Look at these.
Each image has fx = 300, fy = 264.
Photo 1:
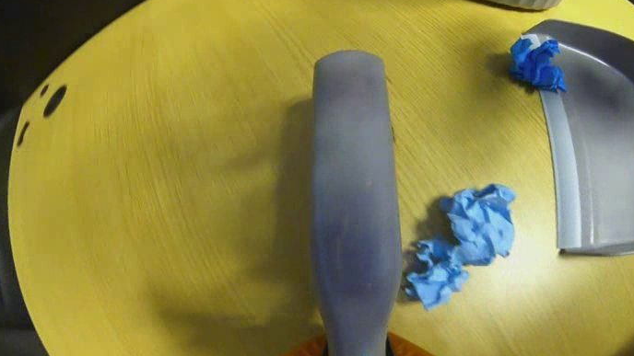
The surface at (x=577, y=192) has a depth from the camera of 147 mm.
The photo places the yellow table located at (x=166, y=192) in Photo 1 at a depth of 180 mm.
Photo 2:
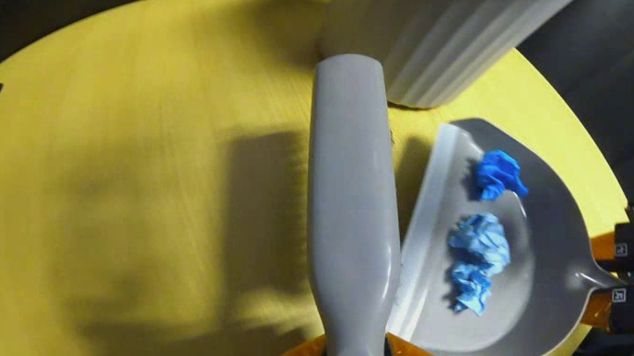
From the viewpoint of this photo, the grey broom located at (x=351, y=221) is 91 mm away.
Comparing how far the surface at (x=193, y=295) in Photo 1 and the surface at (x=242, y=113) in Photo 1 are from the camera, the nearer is the surface at (x=193, y=295) in Photo 1.
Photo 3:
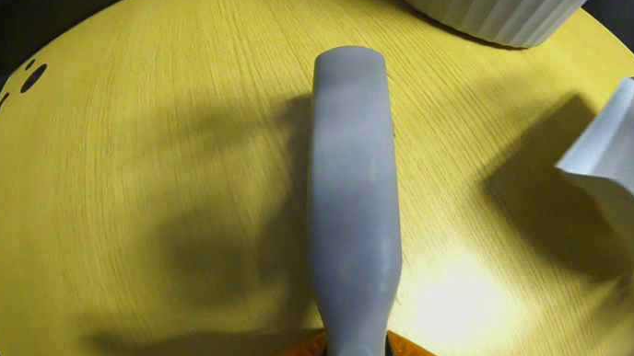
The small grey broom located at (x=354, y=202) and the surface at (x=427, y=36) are 186 mm apart.
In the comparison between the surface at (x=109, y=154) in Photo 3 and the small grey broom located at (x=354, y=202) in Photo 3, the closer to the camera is the small grey broom located at (x=354, y=202) in Photo 3.
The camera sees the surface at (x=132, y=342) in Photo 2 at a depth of 143 mm.
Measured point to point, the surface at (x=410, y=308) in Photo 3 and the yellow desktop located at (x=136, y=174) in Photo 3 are 190 mm apart.
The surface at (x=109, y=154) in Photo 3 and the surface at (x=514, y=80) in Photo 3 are 306 mm apart.
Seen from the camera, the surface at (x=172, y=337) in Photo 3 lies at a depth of 137 mm.
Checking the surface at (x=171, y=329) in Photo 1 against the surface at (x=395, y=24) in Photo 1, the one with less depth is the surface at (x=171, y=329) in Photo 1.
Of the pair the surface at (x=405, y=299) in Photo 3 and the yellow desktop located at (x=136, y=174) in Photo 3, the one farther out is the yellow desktop located at (x=136, y=174) in Photo 3.
